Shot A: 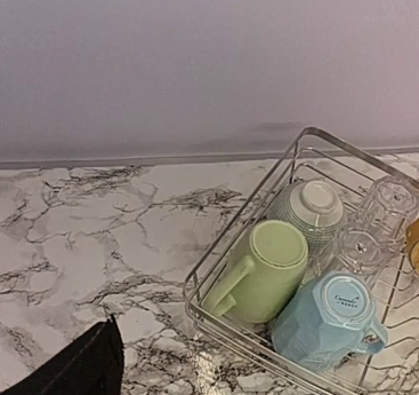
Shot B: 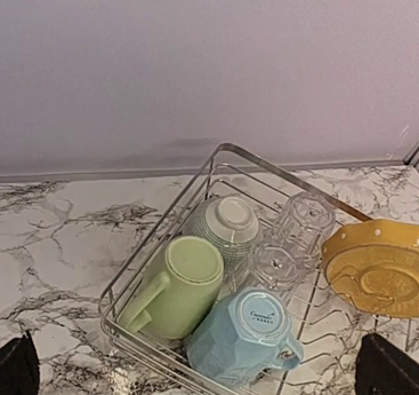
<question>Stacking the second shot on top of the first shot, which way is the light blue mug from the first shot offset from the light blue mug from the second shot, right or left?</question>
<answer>right</answer>
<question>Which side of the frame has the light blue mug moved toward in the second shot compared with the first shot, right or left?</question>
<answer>left</answer>
